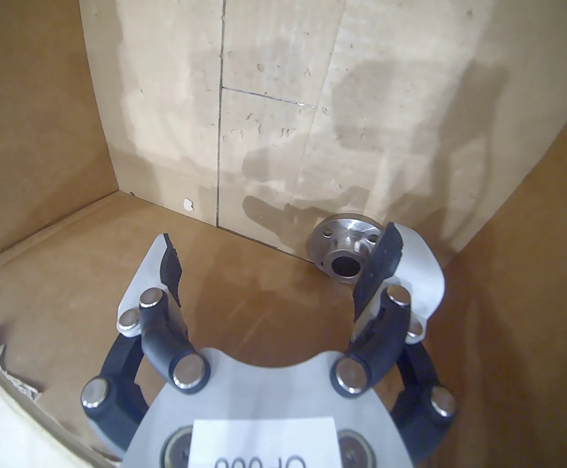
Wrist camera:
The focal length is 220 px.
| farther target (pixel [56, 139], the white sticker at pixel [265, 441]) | pixel [56, 139] |
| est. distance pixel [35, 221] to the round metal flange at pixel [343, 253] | 23.3 centimeters |
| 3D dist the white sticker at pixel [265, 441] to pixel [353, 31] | 16.2 centimeters |
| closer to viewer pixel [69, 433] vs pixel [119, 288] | pixel [69, 433] |
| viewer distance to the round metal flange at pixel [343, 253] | 15.7 centimeters |
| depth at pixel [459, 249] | 14.9 centimeters |
